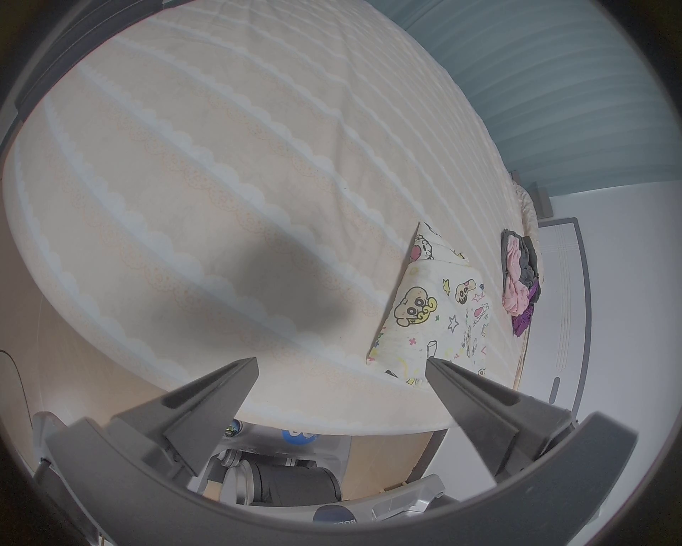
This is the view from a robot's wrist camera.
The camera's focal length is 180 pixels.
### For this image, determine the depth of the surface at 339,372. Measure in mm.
171 mm

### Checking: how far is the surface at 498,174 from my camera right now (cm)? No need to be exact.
64 cm

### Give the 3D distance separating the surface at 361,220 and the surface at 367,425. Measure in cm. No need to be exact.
25 cm

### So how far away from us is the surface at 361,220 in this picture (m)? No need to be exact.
0.20 m

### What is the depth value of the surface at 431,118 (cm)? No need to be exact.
33 cm

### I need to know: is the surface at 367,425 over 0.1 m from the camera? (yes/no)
Yes

